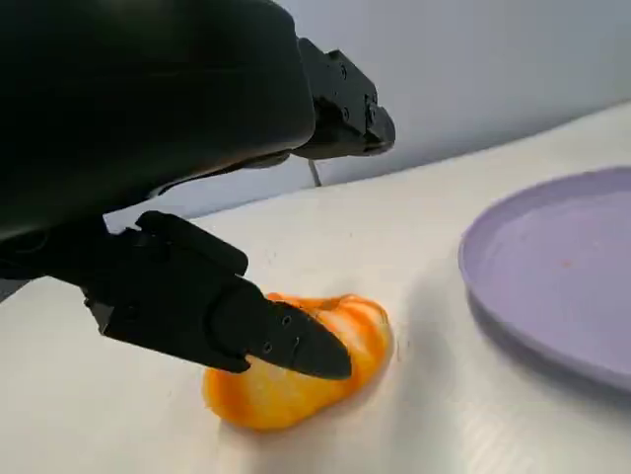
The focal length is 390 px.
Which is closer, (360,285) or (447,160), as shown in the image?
(360,285)

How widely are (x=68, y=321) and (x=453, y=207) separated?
1.349ft

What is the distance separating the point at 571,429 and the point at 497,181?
0.884 ft

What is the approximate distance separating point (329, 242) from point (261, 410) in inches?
8.18

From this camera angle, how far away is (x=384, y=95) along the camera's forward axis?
1.398 feet

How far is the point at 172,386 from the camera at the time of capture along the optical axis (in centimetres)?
25.9

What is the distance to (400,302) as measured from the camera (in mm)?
263

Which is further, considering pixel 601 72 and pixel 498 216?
pixel 601 72

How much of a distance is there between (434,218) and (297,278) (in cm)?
13.6

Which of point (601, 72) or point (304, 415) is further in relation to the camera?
point (601, 72)

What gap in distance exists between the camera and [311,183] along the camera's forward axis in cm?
52.0

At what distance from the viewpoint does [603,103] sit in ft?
1.35

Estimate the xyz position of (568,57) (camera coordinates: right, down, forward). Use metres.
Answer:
(0.252, -0.185, 0.391)

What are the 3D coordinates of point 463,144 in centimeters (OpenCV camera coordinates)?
(16.7, -11.0, 45.1)

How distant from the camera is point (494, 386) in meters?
0.18

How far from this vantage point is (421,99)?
425 millimetres

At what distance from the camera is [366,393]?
20.3 cm
